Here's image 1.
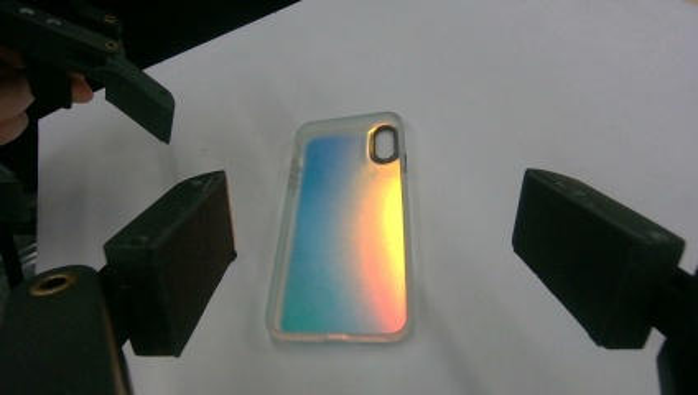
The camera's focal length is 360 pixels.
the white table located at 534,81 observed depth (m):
0.249
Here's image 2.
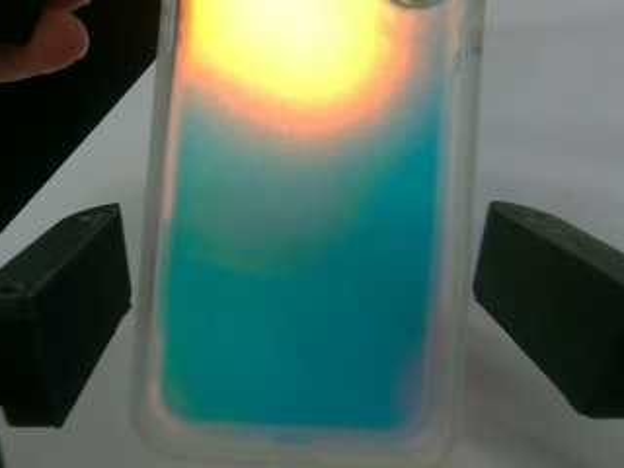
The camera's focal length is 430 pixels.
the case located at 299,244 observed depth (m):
0.100
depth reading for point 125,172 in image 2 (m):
0.301
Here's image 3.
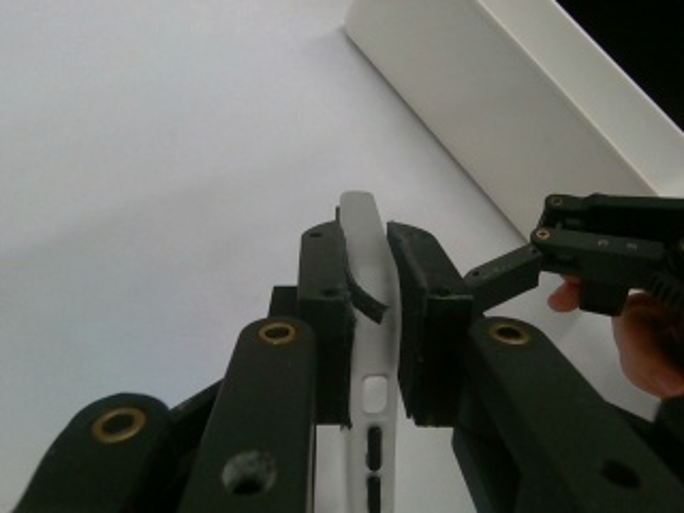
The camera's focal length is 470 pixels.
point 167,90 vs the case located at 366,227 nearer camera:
case located at 366,227
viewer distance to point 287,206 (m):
0.278
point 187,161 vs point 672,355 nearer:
point 672,355
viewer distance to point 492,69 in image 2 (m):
0.192
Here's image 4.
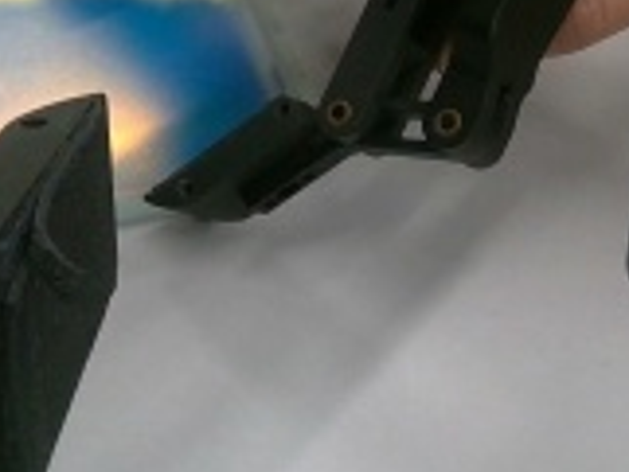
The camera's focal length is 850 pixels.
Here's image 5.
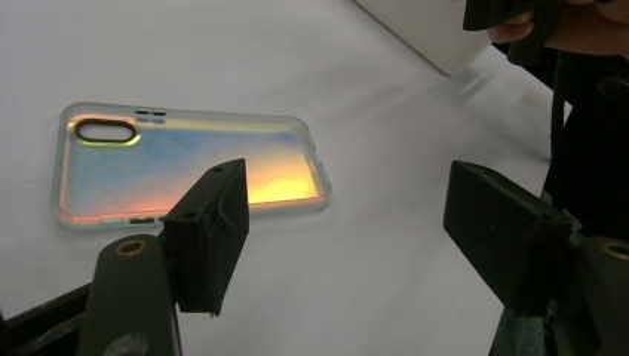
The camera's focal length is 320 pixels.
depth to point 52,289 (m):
0.135
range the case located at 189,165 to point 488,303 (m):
0.219
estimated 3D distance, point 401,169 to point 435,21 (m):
0.218
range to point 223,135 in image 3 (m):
0.280
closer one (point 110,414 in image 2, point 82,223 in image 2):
point 82,223 in image 2
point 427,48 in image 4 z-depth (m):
0.164
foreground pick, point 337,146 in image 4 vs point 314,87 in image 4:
point 337,146 in image 4
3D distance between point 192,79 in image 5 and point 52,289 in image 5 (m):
0.159
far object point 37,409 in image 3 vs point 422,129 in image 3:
point 422,129 in image 3
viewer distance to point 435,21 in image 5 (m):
0.374
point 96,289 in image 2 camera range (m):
0.080
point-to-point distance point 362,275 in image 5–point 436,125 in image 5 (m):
0.198
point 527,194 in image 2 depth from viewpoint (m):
0.152
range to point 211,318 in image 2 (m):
0.094
